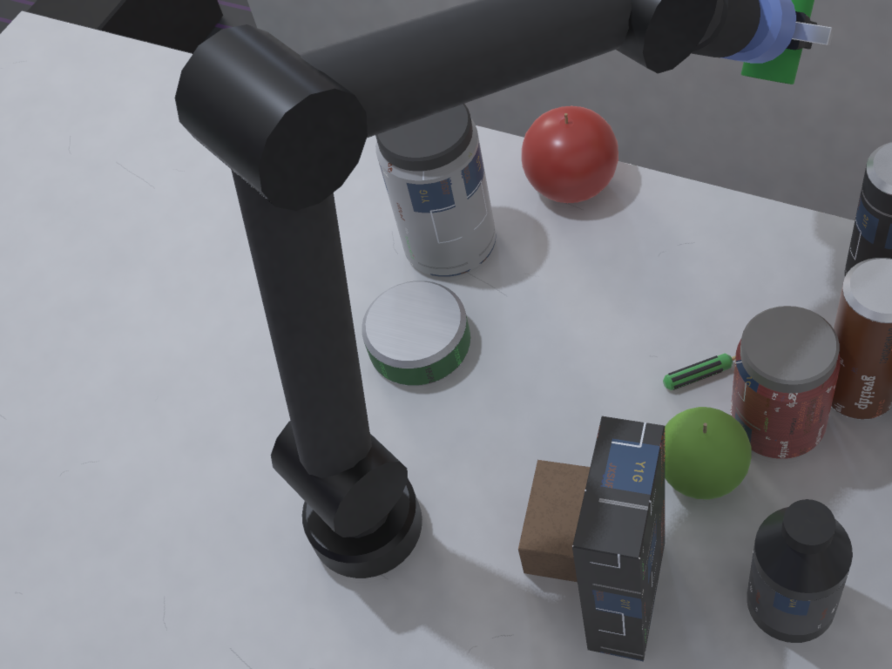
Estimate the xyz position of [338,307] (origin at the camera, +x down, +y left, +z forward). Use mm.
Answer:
(-15, 60, 663)

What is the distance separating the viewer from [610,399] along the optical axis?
0.919m

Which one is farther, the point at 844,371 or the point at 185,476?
the point at 185,476

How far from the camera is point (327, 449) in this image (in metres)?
0.752

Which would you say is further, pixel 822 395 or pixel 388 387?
pixel 388 387

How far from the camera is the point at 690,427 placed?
827 mm

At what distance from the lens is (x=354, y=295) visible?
1.014 meters

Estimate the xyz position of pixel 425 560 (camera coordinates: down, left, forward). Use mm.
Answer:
(165, 15, 866)

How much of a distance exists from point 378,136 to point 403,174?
0.035 meters

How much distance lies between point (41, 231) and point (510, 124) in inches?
29.14

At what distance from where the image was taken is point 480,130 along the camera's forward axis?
1.102 m

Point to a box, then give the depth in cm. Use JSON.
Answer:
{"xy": [552, 520], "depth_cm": 82.1}

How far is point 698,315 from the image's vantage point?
3.117 ft

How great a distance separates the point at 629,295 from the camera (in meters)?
0.971

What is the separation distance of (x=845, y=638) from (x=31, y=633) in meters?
0.580

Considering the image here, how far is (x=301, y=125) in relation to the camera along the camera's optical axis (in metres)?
0.545

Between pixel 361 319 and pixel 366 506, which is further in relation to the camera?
pixel 361 319

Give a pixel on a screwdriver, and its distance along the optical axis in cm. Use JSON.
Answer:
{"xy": [698, 371], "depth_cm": 90.6}

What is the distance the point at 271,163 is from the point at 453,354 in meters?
0.410
